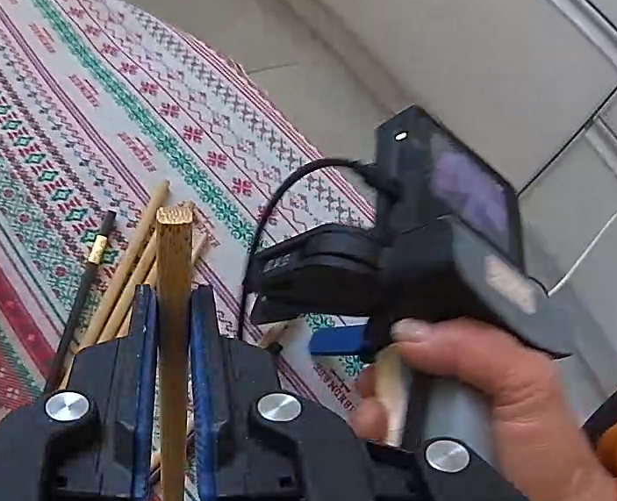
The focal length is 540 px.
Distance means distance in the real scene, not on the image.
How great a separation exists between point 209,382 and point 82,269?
0.836ft

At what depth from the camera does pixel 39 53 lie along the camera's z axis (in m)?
0.382

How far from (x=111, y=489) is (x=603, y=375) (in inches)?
37.38

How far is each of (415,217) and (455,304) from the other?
4.4 centimetres

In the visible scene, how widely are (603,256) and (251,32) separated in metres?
0.737

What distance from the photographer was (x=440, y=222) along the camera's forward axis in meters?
0.187

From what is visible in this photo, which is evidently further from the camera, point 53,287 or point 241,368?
point 53,287

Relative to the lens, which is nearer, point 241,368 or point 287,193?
point 241,368

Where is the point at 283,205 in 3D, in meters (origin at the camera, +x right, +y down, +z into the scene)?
(-0.018, -0.034, 0.407)

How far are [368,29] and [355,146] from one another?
22.2 centimetres

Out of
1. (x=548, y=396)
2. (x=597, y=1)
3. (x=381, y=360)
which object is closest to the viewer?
(x=548, y=396)

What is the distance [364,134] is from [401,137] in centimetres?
70.0

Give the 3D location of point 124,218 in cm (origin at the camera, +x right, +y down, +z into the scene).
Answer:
(-12.1, -2.0, 34.3)

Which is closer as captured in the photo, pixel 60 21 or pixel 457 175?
pixel 457 175

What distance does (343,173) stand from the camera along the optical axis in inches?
18.37

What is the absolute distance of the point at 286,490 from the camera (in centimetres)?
7.3

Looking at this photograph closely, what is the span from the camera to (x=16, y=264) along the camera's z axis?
0.962ft

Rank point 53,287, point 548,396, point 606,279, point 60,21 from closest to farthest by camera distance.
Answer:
point 548,396
point 53,287
point 60,21
point 606,279

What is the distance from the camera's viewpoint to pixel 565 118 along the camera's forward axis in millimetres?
721

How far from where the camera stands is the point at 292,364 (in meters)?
0.344

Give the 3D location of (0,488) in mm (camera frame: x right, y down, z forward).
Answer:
(-37, 33, 57)

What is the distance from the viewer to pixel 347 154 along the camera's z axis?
2.907ft

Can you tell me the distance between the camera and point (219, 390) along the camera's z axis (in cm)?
8.7
